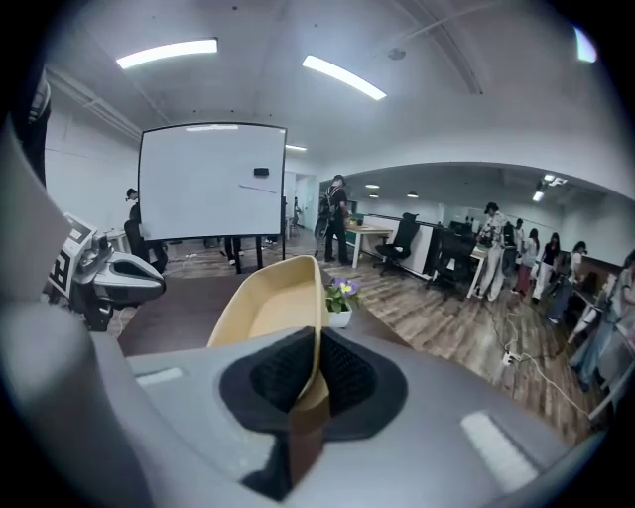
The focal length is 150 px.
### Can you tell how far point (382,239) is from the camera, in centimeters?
326 cm

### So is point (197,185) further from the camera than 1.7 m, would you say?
no

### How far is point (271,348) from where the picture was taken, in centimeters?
7 cm

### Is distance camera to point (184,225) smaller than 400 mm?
no

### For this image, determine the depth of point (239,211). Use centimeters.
105 cm

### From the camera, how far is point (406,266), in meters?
2.77 m

